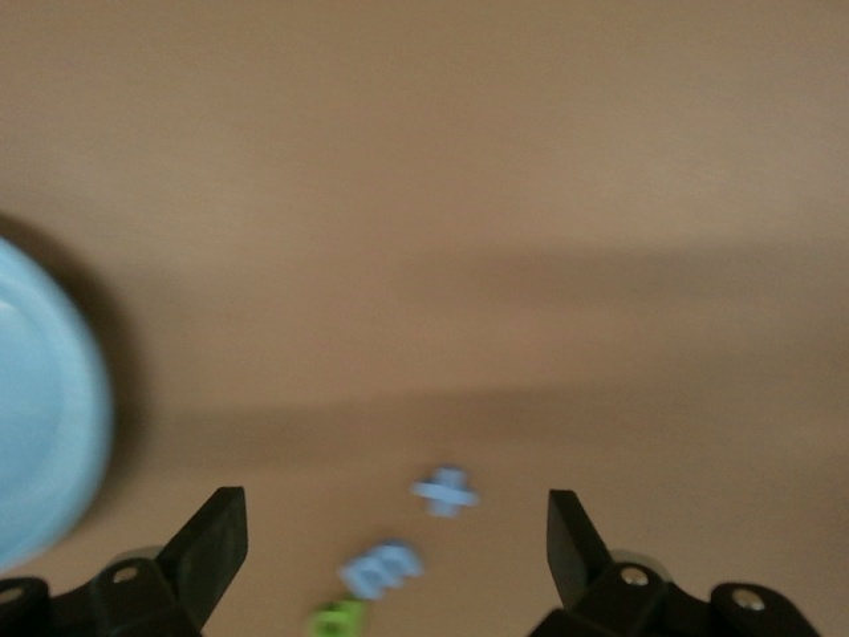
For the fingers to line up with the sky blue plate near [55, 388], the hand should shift 18.8 centimeters left.
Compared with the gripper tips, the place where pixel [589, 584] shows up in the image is lower.
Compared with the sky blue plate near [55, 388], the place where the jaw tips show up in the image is lower.
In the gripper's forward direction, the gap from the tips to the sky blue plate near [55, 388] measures 10.8 centimeters.
